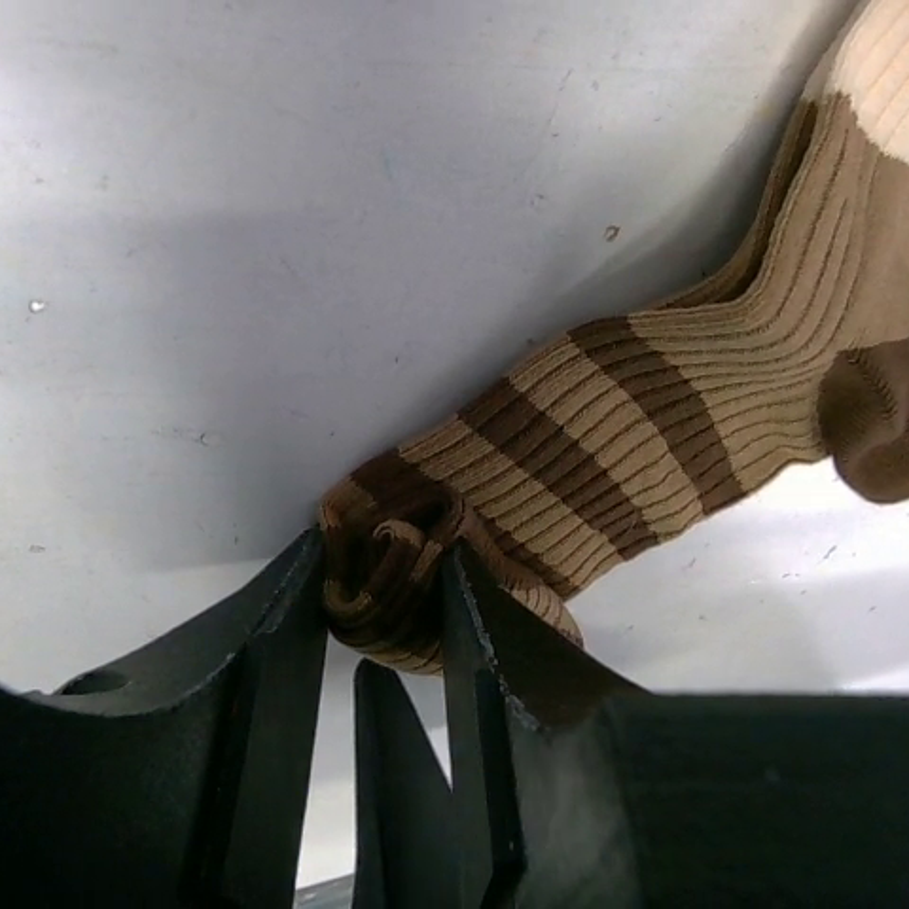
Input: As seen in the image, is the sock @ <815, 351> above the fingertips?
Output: Yes.
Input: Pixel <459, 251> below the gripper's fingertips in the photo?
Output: No.
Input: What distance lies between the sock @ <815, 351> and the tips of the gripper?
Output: Roughly 9.4 cm.
